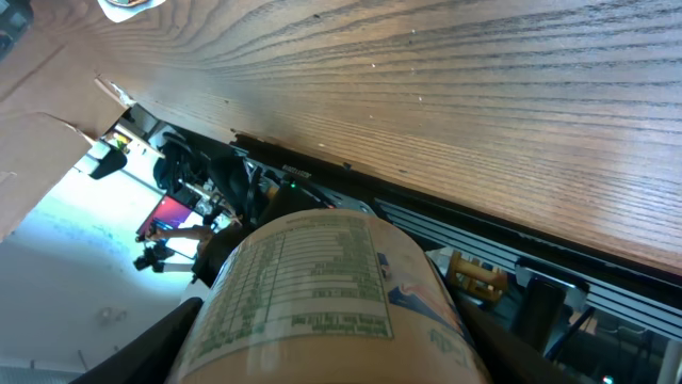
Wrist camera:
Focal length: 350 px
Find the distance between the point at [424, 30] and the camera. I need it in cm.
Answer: Around 15 centimetres.
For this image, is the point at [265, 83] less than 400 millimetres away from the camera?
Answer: yes
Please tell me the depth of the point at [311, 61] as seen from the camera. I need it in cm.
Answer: The point at [311, 61] sits about 22 centimetres away.
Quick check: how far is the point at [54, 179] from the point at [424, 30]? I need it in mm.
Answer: Around 847 millimetres, point to point.
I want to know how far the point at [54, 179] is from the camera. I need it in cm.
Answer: Close to 71 centimetres.
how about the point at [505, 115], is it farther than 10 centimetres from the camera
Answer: yes
